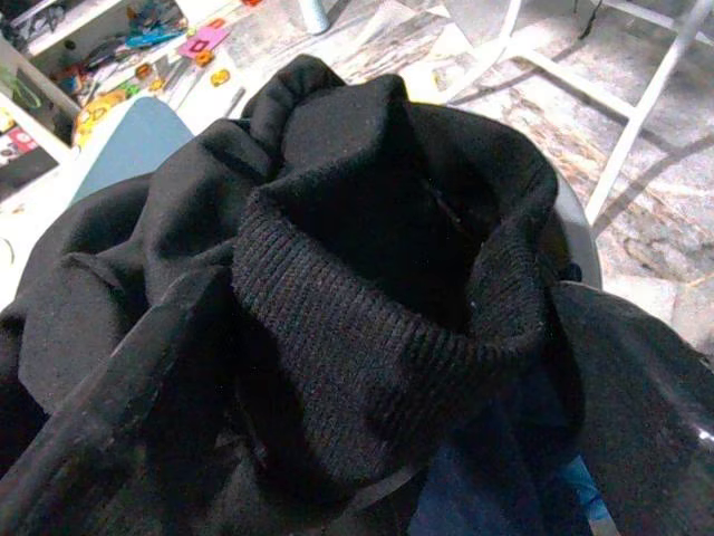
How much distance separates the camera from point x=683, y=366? 6.3 cm
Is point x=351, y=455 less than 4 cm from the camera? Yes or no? No
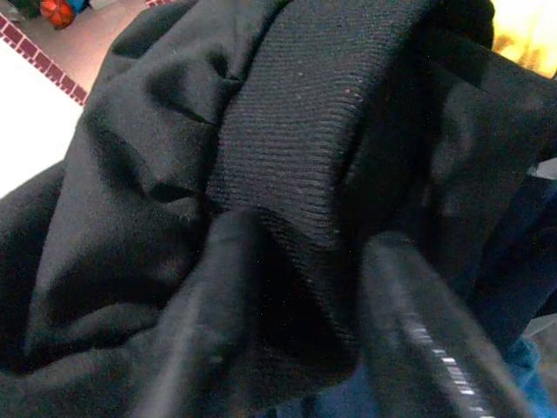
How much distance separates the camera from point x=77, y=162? 10.8 cm
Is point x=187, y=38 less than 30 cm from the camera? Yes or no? Yes
